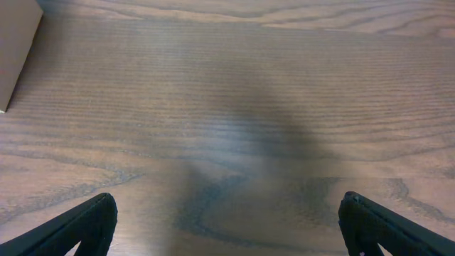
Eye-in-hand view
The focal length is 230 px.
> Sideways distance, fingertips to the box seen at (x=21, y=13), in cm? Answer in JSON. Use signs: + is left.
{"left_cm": 19.8}
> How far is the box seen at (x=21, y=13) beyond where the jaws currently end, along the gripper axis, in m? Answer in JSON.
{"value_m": 0.174}
